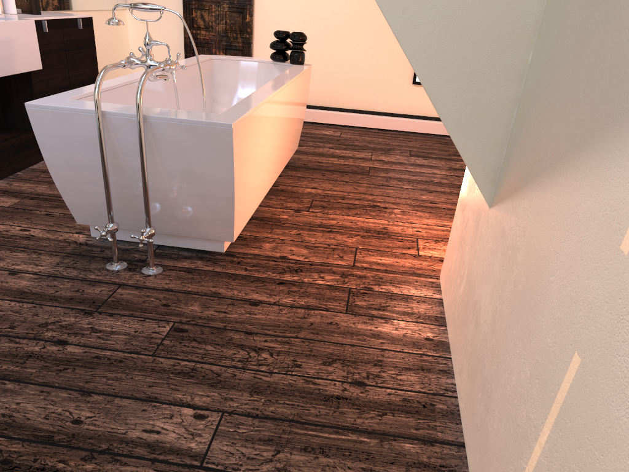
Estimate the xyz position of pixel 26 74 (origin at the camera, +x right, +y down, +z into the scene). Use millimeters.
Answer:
(-1748, -1113, 3299)

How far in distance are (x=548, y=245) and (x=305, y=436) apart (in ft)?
2.77

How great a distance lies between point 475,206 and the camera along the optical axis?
1.88 meters

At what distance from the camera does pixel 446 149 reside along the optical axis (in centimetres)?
463

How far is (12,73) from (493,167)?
273 centimetres

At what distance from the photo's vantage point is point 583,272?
0.90 m

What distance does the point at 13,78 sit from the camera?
332cm

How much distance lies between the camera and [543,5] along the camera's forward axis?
1.38m

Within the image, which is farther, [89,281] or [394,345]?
[89,281]

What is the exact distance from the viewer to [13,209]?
2.80m

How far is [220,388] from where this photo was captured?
1.68 metres

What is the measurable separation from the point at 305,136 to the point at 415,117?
1.14m

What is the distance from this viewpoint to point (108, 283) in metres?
2.19

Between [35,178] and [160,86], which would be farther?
[35,178]

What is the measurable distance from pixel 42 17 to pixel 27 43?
0.34 metres

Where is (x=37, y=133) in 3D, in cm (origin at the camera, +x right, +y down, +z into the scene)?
(-108, -48, 212)

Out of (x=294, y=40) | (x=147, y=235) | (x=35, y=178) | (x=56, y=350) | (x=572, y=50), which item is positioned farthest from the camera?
(x=294, y=40)

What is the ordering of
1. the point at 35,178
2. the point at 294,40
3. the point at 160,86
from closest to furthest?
the point at 160,86 → the point at 35,178 → the point at 294,40

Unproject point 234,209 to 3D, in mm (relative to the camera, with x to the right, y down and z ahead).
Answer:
(-329, -201, 2252)

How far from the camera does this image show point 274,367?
1.79 meters

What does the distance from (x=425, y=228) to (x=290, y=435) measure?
1715mm

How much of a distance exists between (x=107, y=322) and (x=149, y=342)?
0.20 metres

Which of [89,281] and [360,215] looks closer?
[89,281]
